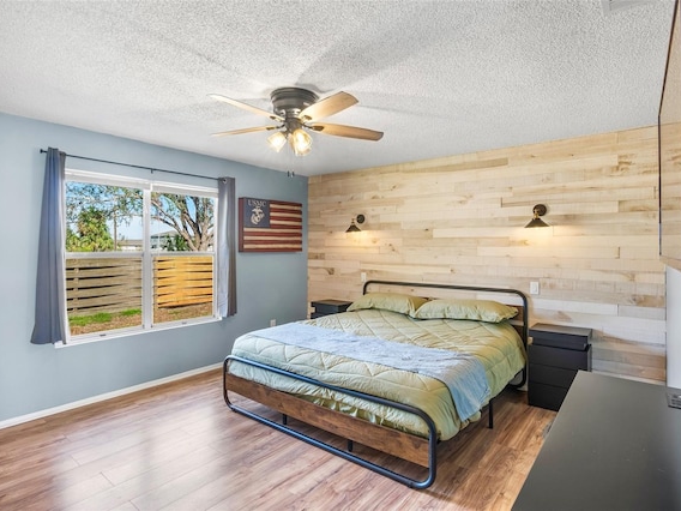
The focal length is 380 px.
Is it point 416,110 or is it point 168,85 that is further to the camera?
point 416,110

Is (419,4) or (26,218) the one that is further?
(26,218)

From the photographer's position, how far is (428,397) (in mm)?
2311

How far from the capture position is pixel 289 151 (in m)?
4.48

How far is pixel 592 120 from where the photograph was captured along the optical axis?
3229mm

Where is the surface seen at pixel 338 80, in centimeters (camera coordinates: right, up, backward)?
(-1, 112, -246)

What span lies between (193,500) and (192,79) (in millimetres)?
2581

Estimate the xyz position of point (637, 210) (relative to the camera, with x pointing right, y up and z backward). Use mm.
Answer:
(2629, 398, -3390)

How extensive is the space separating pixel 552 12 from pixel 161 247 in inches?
157

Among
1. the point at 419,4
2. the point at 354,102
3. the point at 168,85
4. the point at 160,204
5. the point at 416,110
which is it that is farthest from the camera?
the point at 160,204

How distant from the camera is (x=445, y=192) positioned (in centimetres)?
452

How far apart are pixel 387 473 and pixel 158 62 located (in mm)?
2892

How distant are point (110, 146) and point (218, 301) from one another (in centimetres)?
201

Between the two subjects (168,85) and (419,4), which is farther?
(168,85)

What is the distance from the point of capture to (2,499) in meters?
2.28

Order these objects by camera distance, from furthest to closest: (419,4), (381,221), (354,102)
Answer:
(381,221) > (354,102) > (419,4)

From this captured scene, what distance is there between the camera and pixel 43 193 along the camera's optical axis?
3.31m

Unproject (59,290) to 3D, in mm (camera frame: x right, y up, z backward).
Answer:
(-2456, -309, -3362)

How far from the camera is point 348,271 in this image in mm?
5461

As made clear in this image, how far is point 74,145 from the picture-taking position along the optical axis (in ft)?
11.6

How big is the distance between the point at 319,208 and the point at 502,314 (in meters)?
3.07

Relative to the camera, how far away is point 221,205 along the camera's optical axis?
15.2 feet

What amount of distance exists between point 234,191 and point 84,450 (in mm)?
2985
